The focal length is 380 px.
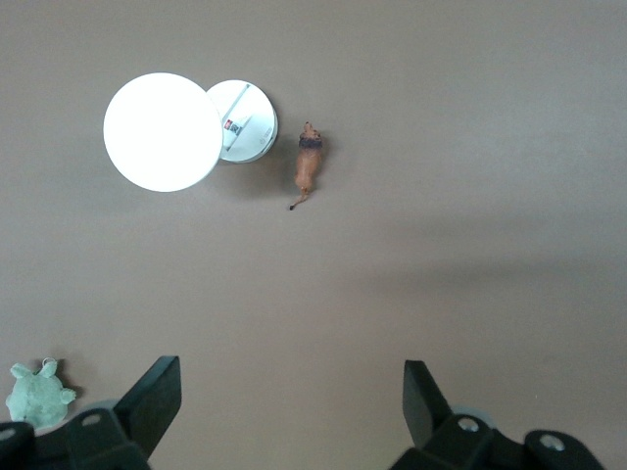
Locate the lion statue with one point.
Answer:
(309, 166)

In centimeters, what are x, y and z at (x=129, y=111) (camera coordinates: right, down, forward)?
(-18.5, -12.7, 37.3)

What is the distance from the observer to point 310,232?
1.996 feet

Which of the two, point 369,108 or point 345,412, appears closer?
point 369,108

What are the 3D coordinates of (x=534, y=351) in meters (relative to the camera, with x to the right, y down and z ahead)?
(0.361, 0.185, 0.624)

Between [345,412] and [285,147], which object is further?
[345,412]

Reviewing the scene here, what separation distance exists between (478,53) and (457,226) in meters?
0.26

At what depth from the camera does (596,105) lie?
57.4 centimetres

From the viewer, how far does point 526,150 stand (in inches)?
23.00

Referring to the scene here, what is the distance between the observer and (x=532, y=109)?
576 mm

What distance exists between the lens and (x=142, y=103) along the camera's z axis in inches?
14.72

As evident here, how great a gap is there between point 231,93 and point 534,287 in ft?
1.84

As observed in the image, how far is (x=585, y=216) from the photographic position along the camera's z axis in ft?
1.95

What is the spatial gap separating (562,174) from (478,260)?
0.607 ft

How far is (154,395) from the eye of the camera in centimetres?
12.7

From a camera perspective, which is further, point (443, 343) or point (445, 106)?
point (443, 343)

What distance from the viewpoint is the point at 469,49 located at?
0.57 meters

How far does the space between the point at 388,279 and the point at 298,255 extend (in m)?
0.15
